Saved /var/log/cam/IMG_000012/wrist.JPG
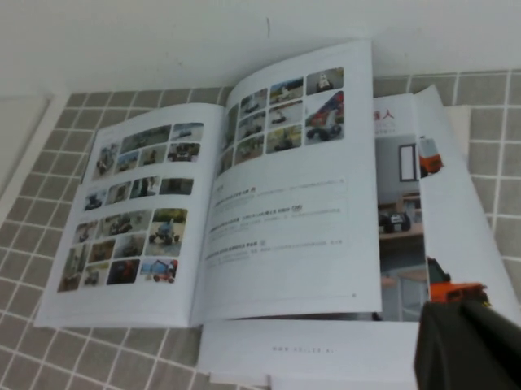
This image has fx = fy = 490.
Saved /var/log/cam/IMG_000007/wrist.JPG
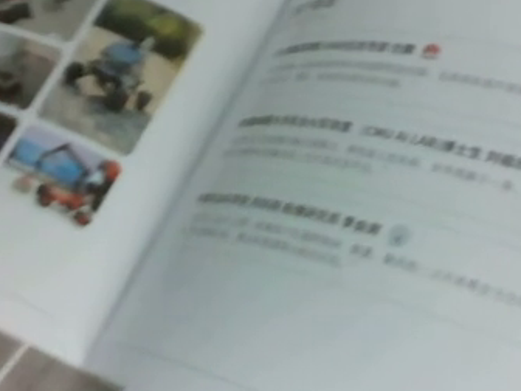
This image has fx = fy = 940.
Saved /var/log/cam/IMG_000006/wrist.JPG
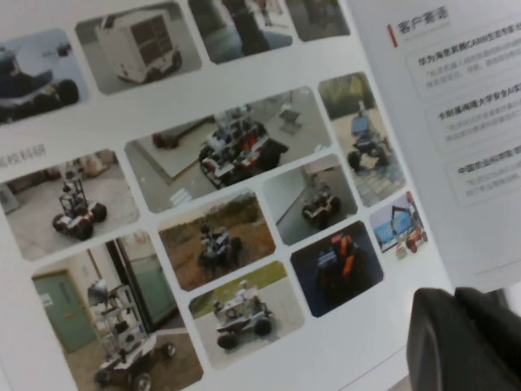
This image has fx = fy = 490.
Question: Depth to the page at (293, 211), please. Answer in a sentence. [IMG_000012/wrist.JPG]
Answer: I'd estimate 0.459 metres.

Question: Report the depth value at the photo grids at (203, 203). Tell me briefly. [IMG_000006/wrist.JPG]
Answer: Approximately 0.191 metres.

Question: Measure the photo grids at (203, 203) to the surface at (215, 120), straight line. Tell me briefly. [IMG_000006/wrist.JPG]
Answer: Approximately 0.034 metres.

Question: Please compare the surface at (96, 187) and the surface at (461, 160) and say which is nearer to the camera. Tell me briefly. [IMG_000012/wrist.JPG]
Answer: the surface at (461, 160)

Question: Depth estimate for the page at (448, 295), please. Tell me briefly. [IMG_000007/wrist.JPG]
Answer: Somewhere near 0.257 metres.

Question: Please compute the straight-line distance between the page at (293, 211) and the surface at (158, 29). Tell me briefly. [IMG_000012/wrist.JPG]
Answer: Estimated: 0.281 metres.

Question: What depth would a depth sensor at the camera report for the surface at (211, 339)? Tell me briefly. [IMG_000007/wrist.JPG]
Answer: 0.286 metres.

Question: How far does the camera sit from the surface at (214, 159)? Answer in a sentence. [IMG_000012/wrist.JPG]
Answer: I'd estimate 0.573 metres.

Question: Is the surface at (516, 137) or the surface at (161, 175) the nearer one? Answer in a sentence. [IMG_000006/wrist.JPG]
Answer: The surface at (161, 175) is nearer.

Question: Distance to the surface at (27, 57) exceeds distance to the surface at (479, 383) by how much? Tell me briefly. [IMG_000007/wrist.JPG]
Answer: By about 0.119 metres.

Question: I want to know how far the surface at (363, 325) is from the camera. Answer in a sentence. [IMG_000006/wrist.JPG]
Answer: I'd estimate 0.220 metres.

